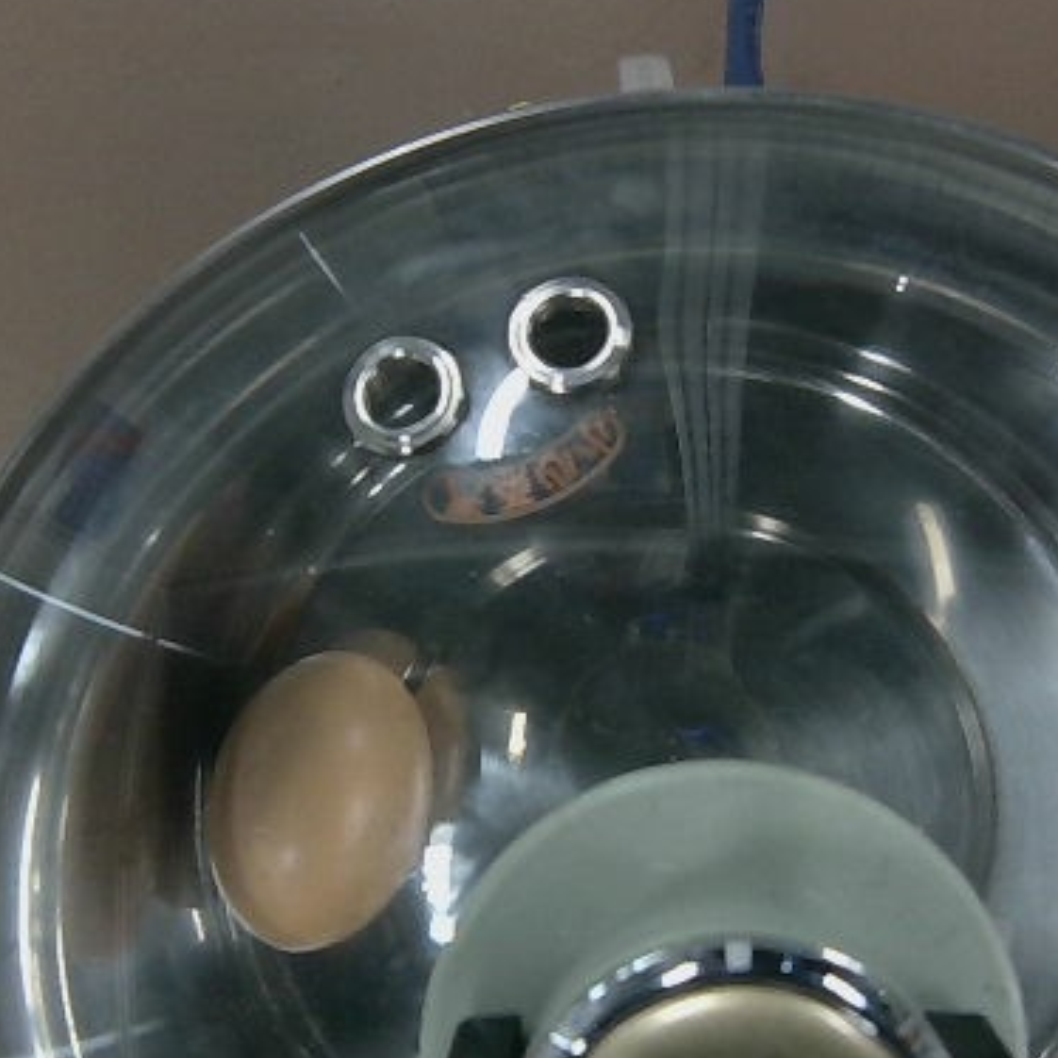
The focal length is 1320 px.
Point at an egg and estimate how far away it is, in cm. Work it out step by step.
Pixel: (323, 768)
Edge pixels: (319, 654), (319, 946)
Span in the image = 946 - 654 = 292 px
Real span: about 5.6 cm
Distance = focal length * real span / span in the image = 1320 * 5.6 / 292 = 25.3 cm
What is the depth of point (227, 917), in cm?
24.8
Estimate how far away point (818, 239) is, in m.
0.199
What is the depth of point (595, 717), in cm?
26.9
